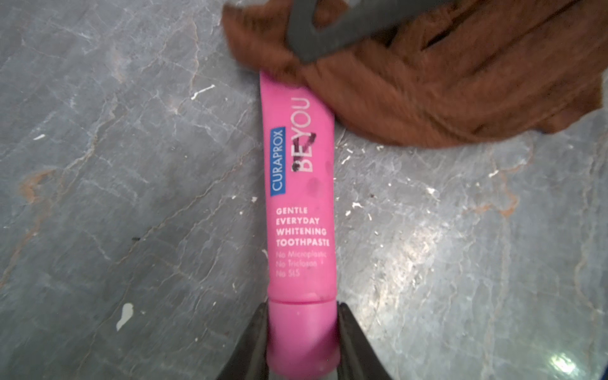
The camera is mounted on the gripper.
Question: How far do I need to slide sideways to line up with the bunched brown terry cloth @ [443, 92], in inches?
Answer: right: 3.1 in

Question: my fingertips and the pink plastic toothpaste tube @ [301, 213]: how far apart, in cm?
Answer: 4.3 cm

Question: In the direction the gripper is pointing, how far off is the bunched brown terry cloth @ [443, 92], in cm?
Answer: 6.7 cm

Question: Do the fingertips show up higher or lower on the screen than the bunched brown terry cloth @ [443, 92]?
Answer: lower

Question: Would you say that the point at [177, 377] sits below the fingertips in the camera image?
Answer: yes

